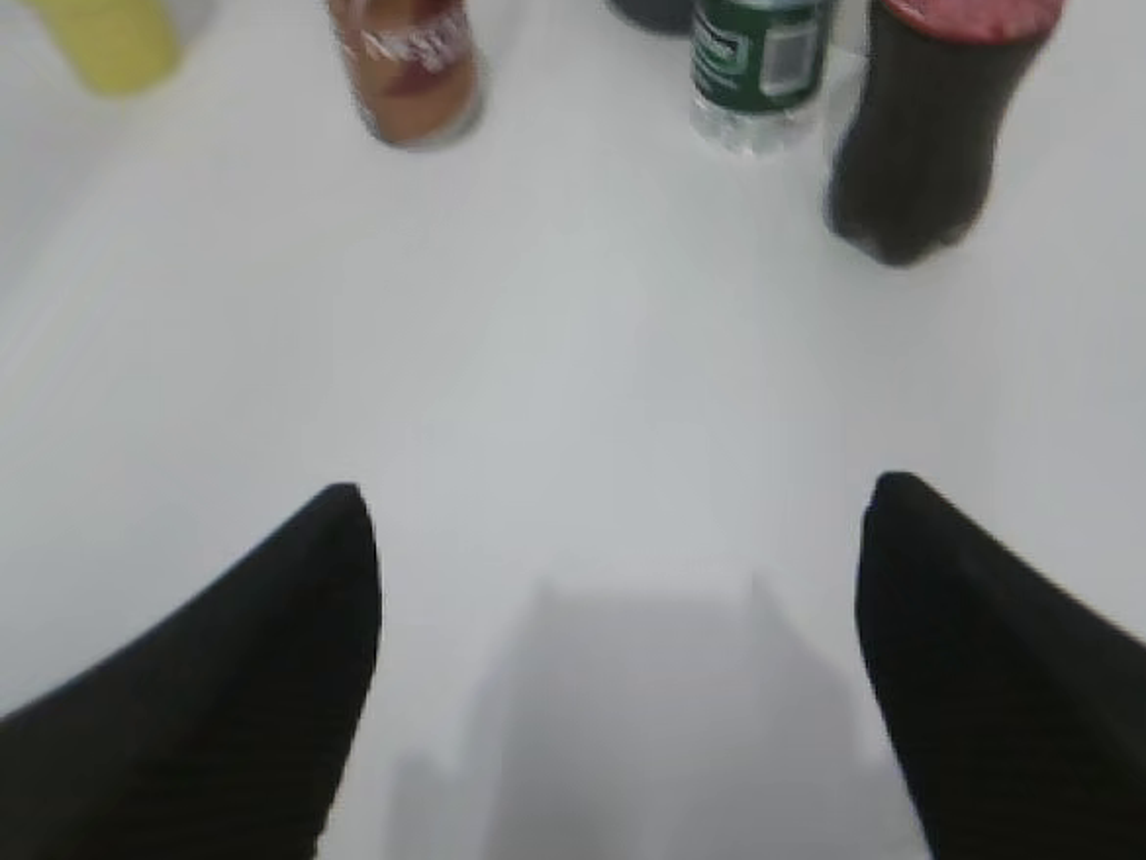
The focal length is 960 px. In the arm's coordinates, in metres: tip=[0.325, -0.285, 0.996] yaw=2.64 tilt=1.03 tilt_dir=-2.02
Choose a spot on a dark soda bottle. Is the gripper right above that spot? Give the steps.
Dark soda bottle: pixel (955, 85)
Going straight down, the gripper lands at: (662, 797)
Error right in the image ~ 0.098 m
Error up in the image ~ 0.183 m
Image right, in the arm's axes = (cos(yaw), sin(yaw)) = (cos(2.64), sin(2.64)) = (-0.877, 0.481)
Image up, in the arm's axes = (-sin(yaw), cos(yaw)) = (-0.481, -0.877)
Move = error right * image right + error up * image up = 0.098 * (-0.877, 0.481) + 0.183 * (-0.481, -0.877) = (-0.174, -0.113) m
Target = tip + move = (0.325, -0.285) + (-0.174, -0.113) = (0.151, -0.398) m
Length of the move = sqrt((-0.174)**2 + (-0.113)**2) = 0.207 m
Lined up (within 0.02 m)? 0.207 >= 0.02, so no
